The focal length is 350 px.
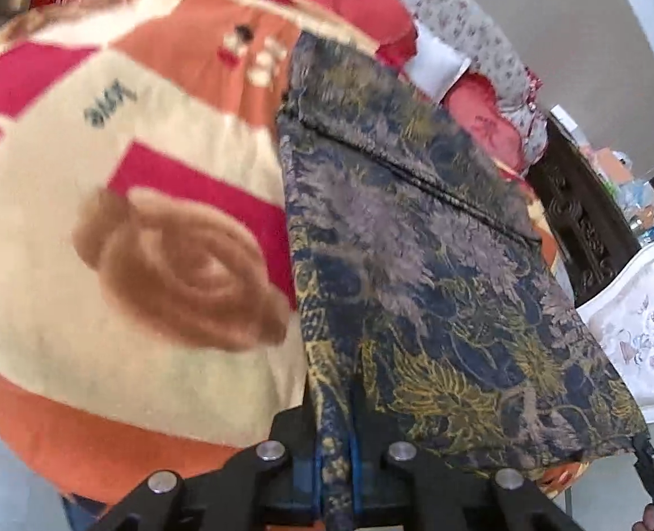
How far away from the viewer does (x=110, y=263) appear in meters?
0.163

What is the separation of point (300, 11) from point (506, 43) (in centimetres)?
96.3

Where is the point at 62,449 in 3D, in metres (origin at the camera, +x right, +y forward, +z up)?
(-0.117, 0.103, -0.077)

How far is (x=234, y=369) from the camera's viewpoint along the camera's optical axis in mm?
185

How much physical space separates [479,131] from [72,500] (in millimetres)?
1260

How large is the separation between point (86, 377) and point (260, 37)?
0.432 m

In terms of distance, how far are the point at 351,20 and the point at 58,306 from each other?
0.924 metres

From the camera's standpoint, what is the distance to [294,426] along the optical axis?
92 millimetres

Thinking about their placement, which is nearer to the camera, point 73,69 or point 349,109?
point 73,69

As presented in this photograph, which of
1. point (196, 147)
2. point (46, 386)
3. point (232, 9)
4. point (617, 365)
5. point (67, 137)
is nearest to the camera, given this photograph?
point (46, 386)

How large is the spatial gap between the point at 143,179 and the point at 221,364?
131mm

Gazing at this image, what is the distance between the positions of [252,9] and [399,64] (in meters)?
0.563

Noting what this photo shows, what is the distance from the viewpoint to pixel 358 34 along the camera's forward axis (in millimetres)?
621

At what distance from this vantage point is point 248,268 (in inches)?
8.96

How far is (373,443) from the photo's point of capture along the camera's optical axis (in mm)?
84

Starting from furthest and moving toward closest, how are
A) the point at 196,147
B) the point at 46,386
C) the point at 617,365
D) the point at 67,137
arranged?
the point at 617,365 → the point at 196,147 → the point at 67,137 → the point at 46,386

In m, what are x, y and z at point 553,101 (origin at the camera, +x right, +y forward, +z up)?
(1.160, 1.370, 0.879)

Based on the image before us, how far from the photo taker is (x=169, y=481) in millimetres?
62

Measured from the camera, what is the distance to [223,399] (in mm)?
171

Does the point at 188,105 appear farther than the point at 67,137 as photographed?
Yes

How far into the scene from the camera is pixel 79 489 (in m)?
0.099

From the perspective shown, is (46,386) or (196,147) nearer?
(46,386)

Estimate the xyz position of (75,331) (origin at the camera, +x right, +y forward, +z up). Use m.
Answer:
(-0.121, 0.134, -0.029)
